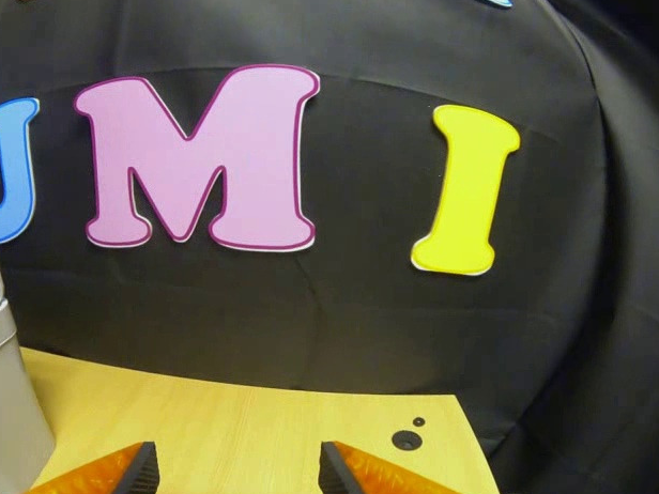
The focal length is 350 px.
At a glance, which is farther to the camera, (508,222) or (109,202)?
(508,222)

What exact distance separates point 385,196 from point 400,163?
0.06m

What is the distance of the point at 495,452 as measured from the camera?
0.72 m

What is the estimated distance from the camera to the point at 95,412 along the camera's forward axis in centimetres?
43.9

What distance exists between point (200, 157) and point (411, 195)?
311mm

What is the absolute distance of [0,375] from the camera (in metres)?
0.24

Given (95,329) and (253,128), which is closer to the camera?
(253,128)

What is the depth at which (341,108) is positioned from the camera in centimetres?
46.0

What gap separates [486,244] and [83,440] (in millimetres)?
778

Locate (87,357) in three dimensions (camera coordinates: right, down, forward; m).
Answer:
(-0.514, 0.261, 0.562)

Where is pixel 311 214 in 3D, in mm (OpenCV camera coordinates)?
(-24, -54, 501)

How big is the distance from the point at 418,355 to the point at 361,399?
156 millimetres

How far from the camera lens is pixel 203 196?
0.47 m

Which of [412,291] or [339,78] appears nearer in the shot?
[339,78]

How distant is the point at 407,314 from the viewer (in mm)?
578

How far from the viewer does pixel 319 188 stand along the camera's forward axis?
489 mm

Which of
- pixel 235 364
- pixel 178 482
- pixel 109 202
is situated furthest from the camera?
pixel 235 364

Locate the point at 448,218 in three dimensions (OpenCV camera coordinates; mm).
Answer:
(193, -56, 526)

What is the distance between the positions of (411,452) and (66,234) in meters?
0.74

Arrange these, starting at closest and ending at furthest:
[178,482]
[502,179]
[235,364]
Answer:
[178,482], [502,179], [235,364]

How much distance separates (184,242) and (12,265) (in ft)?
1.25

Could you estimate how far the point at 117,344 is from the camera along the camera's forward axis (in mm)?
552

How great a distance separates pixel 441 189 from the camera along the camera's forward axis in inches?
20.06
